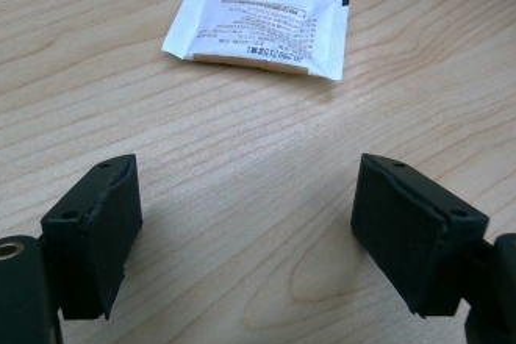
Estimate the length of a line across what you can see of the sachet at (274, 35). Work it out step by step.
Physical size: about 6.9 cm
Opposite edges: (171, 26), (344, 41)
Apparent size = sqrt((344 - 171)^2 + (41 - 26)^2) = 174 px
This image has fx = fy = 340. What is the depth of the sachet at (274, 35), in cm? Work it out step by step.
Distance from the camera = focal length * physical size / apparent size = 340 * 6.9 / 174 = 13.5 cm
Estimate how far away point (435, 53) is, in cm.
13.7
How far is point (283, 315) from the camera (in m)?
0.094
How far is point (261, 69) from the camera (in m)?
0.132
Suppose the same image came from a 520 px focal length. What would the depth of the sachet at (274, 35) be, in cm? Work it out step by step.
Distance from the camera = focal length * physical size / apparent size = 520 * 6.9 / 174 = 20.6 cm
